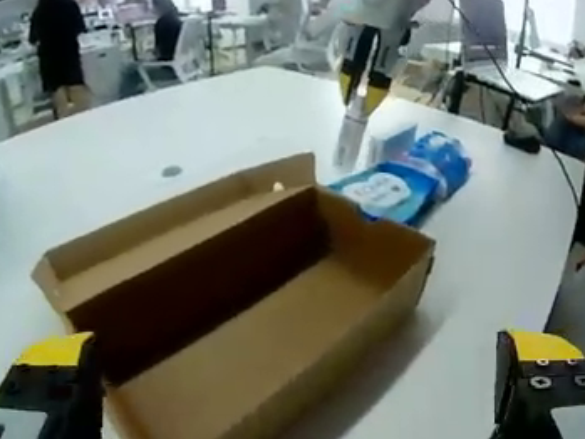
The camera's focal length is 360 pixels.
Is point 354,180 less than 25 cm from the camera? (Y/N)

N

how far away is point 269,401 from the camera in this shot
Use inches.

around 7.6 in

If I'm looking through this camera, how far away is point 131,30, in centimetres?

around 278.6 cm

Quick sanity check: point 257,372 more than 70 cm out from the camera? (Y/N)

N

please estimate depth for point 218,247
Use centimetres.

around 32.6 cm

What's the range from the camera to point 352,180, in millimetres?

around 503 mm

